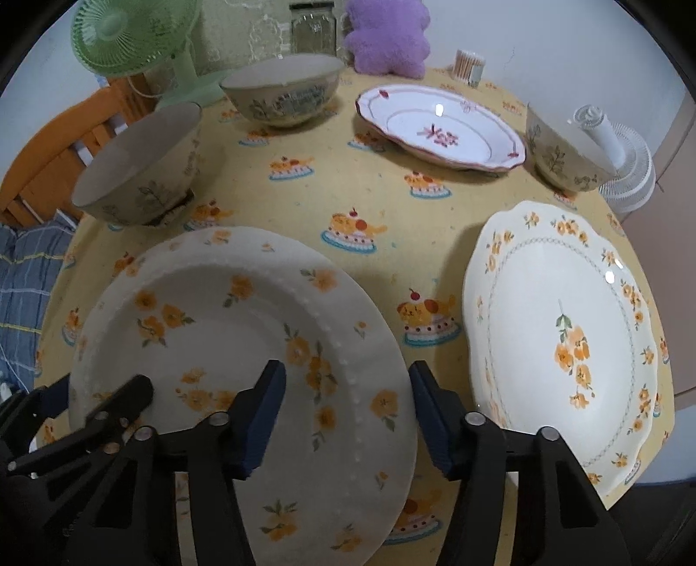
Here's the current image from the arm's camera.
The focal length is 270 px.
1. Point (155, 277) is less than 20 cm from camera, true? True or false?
true
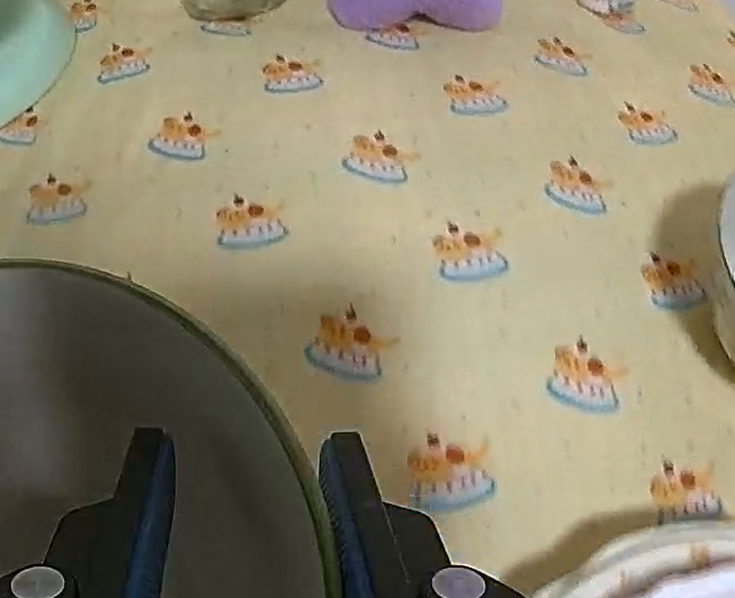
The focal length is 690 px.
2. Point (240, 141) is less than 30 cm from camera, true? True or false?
false
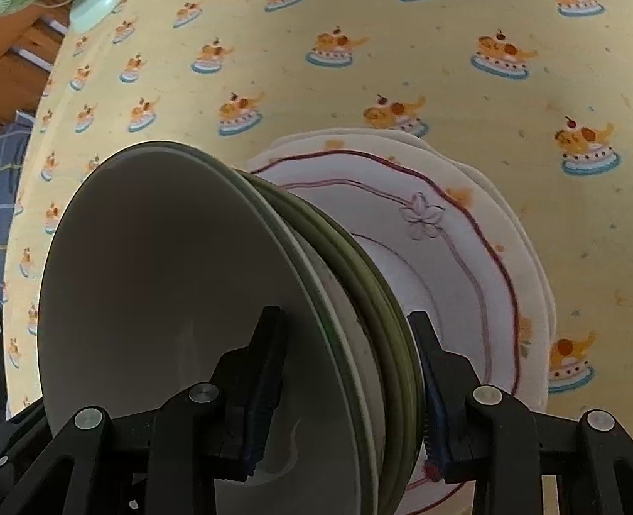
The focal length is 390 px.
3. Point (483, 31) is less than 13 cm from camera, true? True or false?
false
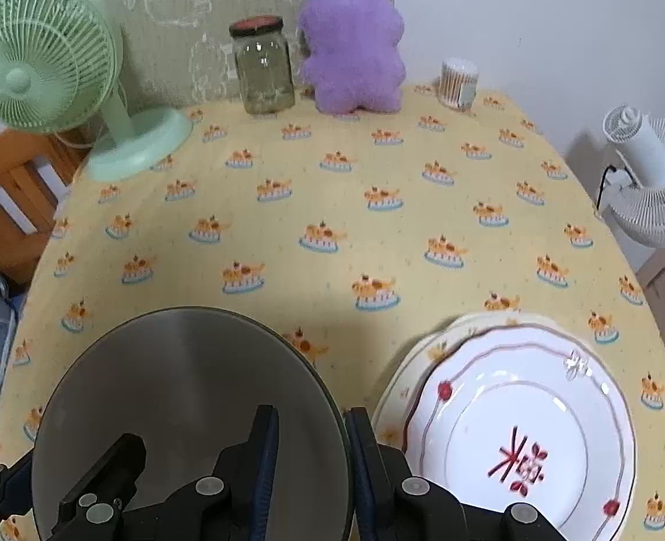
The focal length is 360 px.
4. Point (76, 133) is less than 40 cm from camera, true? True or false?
false
